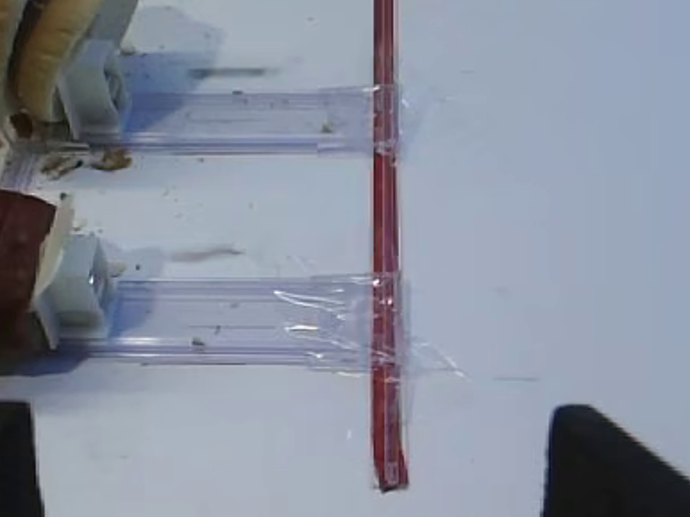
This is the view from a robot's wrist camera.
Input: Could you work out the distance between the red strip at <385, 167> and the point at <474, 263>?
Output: 58 mm
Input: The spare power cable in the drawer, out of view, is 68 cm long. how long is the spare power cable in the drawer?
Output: 68 cm
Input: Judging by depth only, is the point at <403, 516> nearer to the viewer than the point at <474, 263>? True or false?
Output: true
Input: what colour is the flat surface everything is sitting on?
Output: White, slightly bluish
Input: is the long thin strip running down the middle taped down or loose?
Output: It's held down with clear tape where the clear plastic pieces meet it.
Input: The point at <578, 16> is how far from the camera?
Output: 411 mm
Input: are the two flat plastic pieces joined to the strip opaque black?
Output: No, they're clear, see-through plastic.
